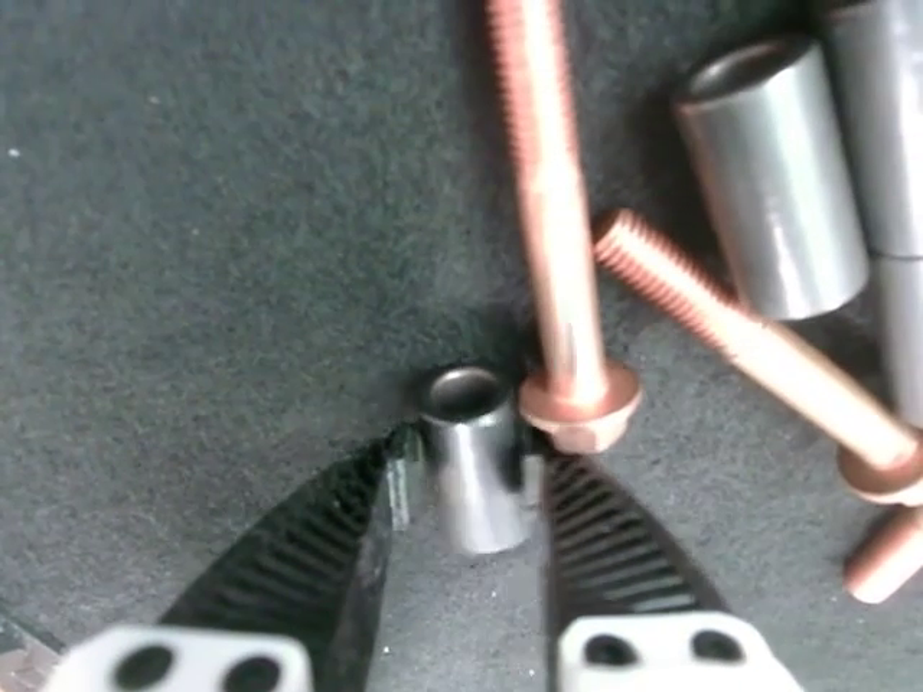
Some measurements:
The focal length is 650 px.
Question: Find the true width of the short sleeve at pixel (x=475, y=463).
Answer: Around 2.0 cm across.

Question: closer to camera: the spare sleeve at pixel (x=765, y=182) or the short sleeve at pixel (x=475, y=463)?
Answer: That would be the spare sleeve.

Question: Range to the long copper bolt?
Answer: 9.6 cm from the camera.

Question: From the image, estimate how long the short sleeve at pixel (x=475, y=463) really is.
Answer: 3.7 cm end to end.

